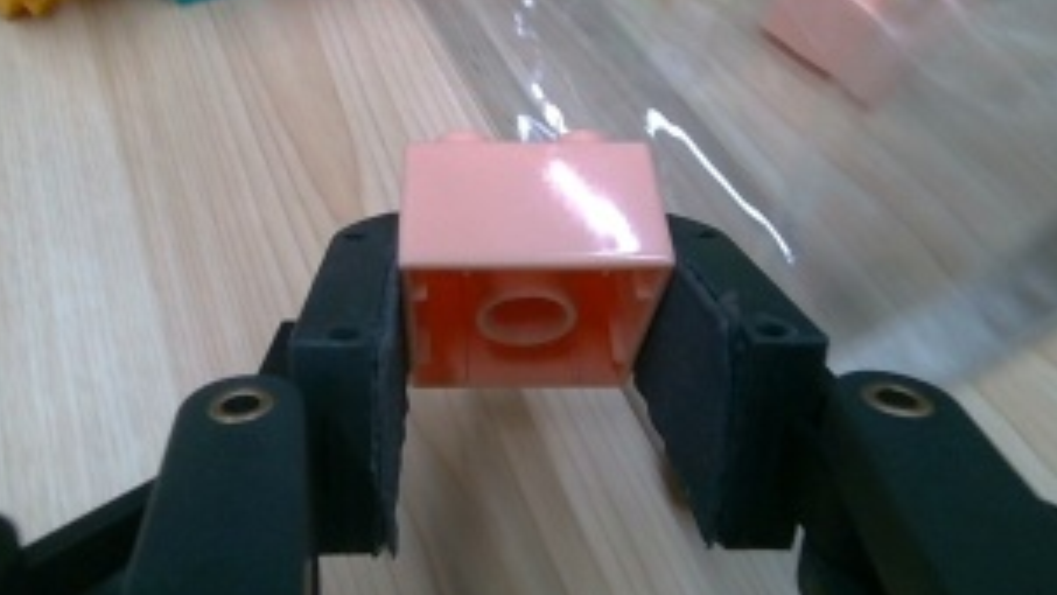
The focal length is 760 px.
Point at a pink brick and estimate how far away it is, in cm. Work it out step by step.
Location: (533, 264)
Opposite edges: (400, 264), (673, 264)
Size in pixels = 673 - 400 = 273 px
Actual size ≈ 3.0 cm
Depth = focal length × actual size / size in pixels = 760 × 3.0 / 273 = 8.4 cm
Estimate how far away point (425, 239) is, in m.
0.085
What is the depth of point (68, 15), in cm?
17.7
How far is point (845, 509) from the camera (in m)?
0.067
